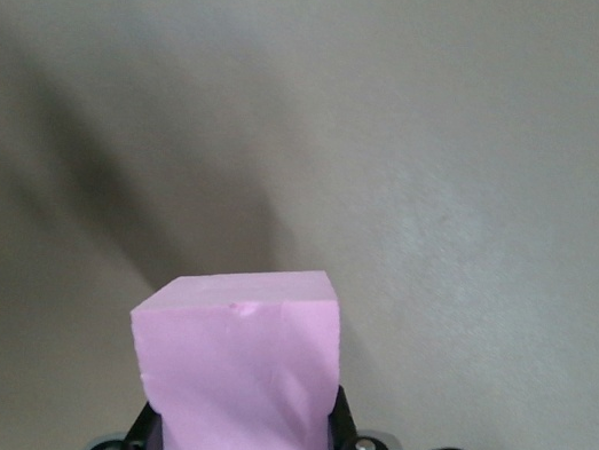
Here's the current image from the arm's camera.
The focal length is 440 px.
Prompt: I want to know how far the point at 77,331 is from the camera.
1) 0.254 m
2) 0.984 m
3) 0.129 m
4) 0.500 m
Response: 1

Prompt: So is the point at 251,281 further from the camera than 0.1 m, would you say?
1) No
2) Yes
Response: 2

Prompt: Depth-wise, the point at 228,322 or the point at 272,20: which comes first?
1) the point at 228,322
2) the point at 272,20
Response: 1

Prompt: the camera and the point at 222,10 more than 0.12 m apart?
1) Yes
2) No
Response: 1

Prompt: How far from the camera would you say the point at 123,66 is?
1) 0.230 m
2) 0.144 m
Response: 1

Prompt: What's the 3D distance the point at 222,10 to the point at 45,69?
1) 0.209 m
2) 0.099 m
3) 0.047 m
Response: 2

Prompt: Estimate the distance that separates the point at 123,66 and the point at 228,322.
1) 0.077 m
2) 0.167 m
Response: 2

